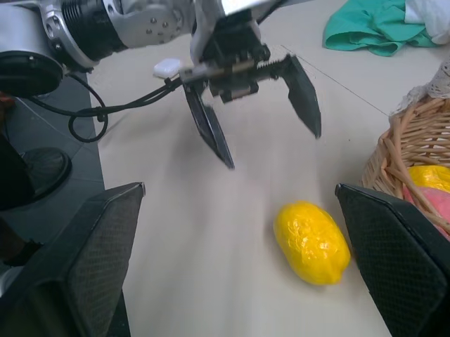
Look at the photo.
**What distance is the lemon at (310, 238) from the camera at? Report lengths in cm. Digits only.**
21

**Do you know how wide the lemon at (310, 238) is? Report lengths in cm. Digits only.**
5

**From the image, estimate how long the lemon at (310, 238) really is. Report lengths in cm. Digits only.**
7

